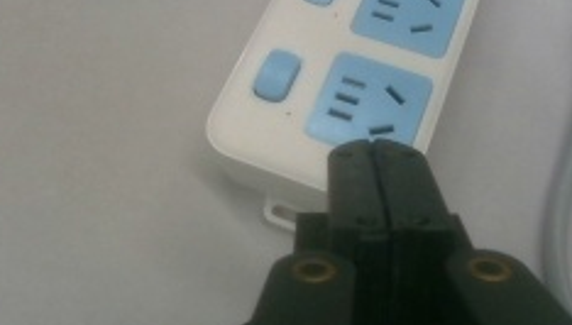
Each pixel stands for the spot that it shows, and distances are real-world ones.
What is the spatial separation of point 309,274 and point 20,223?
15.6 centimetres

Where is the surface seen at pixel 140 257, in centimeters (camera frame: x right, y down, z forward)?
(-5.0, 3.3, 18.7)

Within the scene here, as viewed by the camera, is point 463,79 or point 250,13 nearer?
point 463,79

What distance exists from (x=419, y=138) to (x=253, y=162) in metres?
0.053

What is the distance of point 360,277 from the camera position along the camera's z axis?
81mm

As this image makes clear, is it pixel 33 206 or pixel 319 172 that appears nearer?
pixel 319 172

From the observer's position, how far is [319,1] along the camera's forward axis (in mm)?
189

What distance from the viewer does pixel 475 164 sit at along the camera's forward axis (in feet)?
0.622

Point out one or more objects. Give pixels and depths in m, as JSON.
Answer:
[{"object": "small blue switch", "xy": [279, 74], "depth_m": 0.175}, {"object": "strip", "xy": [363, 13], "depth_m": 0.185}]

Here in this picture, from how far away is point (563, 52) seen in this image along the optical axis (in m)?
0.204

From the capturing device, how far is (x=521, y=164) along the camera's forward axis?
0.615 feet

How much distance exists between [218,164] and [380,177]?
0.090 metres

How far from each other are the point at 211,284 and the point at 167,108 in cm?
7.1

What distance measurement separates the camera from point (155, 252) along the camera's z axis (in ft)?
0.614

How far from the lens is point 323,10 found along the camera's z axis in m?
0.187

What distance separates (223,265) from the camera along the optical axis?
7.23 inches

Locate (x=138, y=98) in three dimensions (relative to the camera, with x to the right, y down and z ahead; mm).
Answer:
(-58, -25, 213)

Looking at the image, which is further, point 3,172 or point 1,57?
point 1,57
